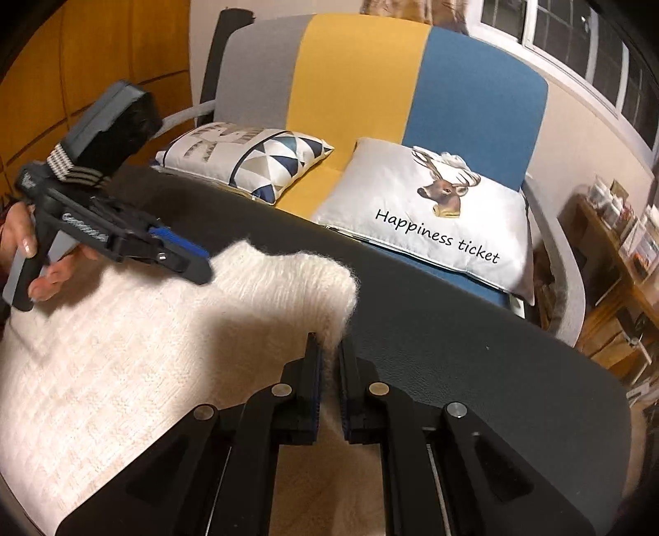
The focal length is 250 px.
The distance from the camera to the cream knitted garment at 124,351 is 14.4 cm.
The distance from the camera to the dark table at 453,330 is 20.0 cm.
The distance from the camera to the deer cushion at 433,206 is 47.8 cm.
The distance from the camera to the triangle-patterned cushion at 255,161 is 55.7 cm.
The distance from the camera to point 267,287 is 18.9 cm.
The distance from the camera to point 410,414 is 6.4 cm.
